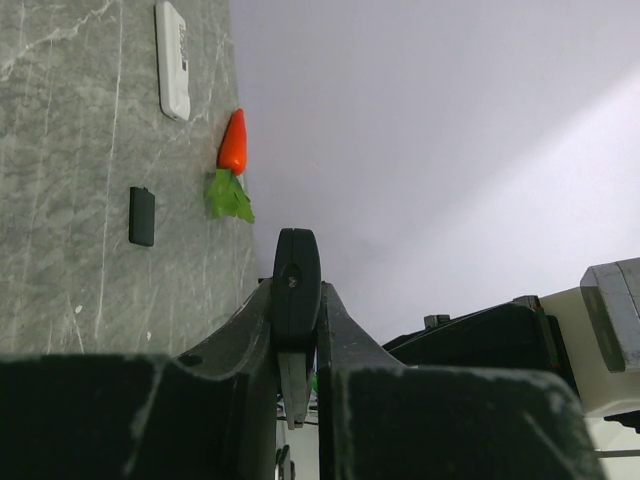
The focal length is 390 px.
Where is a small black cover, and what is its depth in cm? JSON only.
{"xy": [141, 200], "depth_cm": 39.7}
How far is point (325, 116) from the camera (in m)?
0.79
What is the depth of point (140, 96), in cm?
41.5
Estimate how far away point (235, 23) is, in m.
0.77
